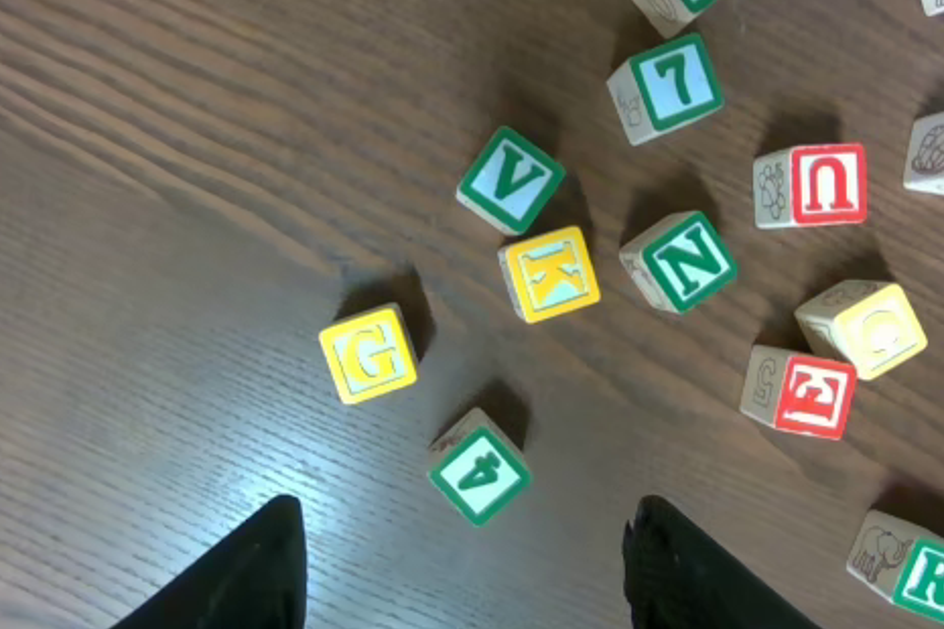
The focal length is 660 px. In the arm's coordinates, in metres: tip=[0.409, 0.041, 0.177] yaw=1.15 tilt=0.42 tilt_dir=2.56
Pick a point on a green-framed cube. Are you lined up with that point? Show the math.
Green-framed cube: pixel (512, 179)
Where the gripper would land: (427, 363)
Offset right in the picture ≈ 0.031 m
Offset up in the picture ≈ 0.073 m
Picture right, in the arm's axes = (cos(yaw), sin(yaw)) = (cos(1.15), sin(1.15)) = (0.408, 0.913)
Picture up, in the arm's axes = (-sin(yaw), cos(yaw)) = (-0.913, 0.408)
Move = offset right × picture right + offset up × picture up = 0.031 × (0.408, 0.913) + 0.073 × (-0.913, 0.408) = (-0.054, 0.058) m
Goal = tip + move = (0.409, 0.041) + (-0.054, 0.058) = (0.355, 0.099) m
Distance to move = √((-0.054)² + 0.058²) = 0.079 m
Lined up (within 0.02 m)? 0.079 ≥ 0.02, so no
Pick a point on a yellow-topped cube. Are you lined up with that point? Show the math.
Yellow-topped cube: pixel (364, 341)
Where the gripper would land: (427, 363)
Offset right in the picture ≈ -0.024 m
Offset up in the picture ≈ 0.012 m
Picture right, in the arm's axes = (cos(yaw), sin(yaw)) = (cos(1.15), sin(1.15)) = (0.408, 0.913)
Picture up, in the arm's axes = (-sin(yaw), cos(yaw)) = (-0.913, 0.408)
Move = offset right × picture right + offset up × picture up = -0.024 × (0.408, 0.913) + 0.012 × (-0.913, 0.408) = (-0.021, -0.017) m
Goal = tip + move = (0.409, 0.041) + (-0.021, -0.017) = (0.388, 0.024) m
Distance to move = √((-0.021)² + (-0.017)²) = 0.027 m
Lined up (within 0.02 m)? 0.027 ≥ 0.02, so no
